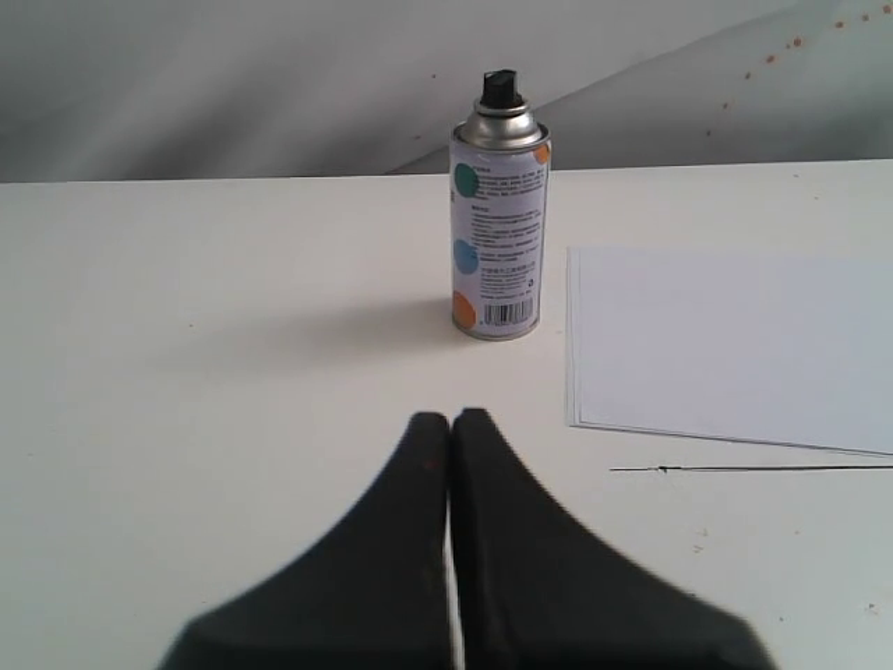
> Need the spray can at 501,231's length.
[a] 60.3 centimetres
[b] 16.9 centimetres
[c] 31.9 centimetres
[b]
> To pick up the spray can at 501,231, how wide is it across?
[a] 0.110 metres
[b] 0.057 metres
[b]
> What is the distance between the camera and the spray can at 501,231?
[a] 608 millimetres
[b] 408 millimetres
[b]
